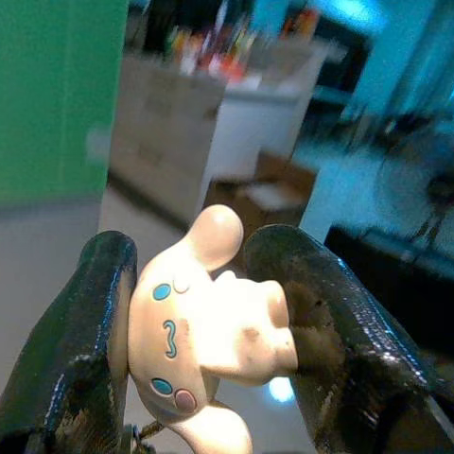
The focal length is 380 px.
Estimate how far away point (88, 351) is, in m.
0.06
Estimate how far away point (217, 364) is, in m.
0.07
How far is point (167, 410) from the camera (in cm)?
7.7
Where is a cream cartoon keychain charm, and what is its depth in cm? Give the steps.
Pixel: (201, 330)
Opposite edges: (137, 386), (284, 296)
Size in pixels = √((284 - 137)² + (386 - 296)²) = 172 px
Real size ≈ 3.5 cm
Distance = focal length × real size / size in pixels = 380 × 3.5 / 172 = 7.7 cm
